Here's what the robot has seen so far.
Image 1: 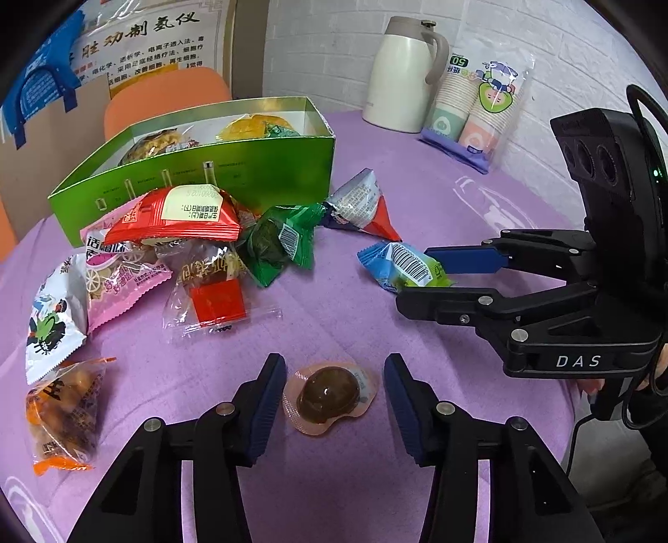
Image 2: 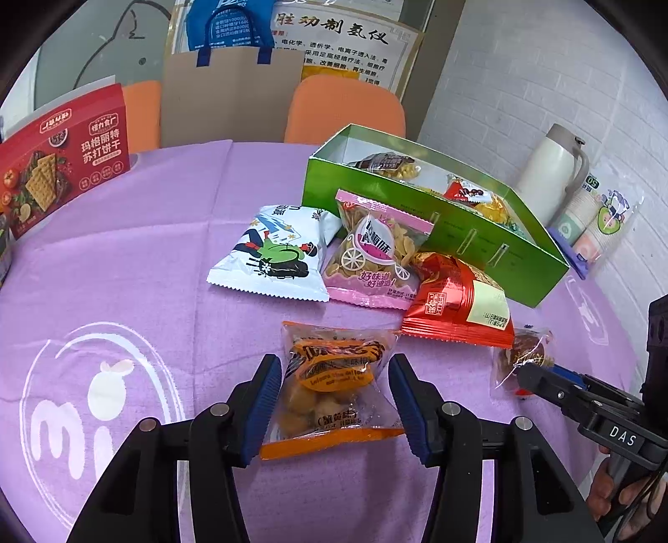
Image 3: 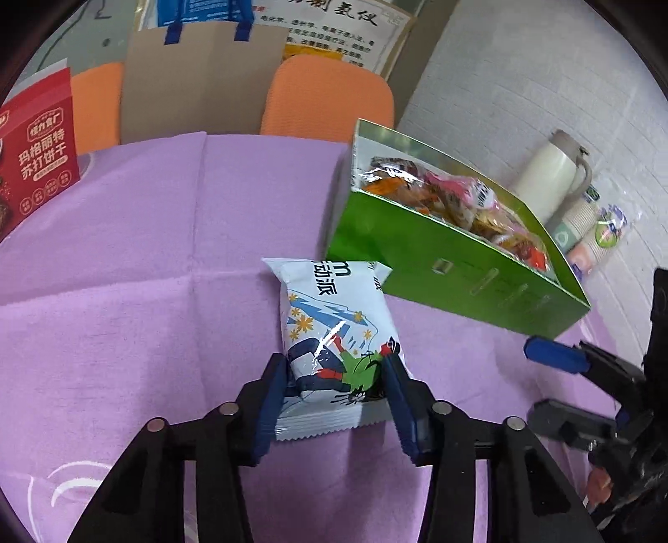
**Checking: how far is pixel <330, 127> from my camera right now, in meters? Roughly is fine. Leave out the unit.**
0.55

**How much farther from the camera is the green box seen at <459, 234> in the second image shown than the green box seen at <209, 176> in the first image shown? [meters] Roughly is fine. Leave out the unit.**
0.04

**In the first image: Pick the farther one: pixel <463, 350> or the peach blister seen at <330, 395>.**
pixel <463, 350>

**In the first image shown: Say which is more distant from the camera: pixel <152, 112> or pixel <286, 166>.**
pixel <152, 112>

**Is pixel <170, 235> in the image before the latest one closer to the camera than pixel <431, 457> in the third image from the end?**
no

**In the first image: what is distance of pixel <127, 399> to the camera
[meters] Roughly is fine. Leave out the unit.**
0.10

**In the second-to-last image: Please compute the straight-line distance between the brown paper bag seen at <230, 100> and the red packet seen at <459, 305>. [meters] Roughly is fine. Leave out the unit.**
0.78

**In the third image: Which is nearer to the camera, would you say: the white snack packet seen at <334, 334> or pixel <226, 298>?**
white snack packet seen at <334, 334>

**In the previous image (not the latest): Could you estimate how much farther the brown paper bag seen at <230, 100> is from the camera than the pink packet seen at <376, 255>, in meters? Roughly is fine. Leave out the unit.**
0.37

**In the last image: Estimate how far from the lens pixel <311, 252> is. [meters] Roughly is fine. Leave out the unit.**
0.19

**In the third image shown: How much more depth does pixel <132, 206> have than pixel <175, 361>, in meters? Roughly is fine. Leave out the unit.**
0.05

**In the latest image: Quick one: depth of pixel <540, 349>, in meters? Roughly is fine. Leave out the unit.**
0.14

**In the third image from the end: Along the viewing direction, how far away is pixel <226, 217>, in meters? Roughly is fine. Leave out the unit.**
0.12

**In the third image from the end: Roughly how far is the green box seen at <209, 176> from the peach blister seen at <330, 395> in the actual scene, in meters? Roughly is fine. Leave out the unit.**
0.17

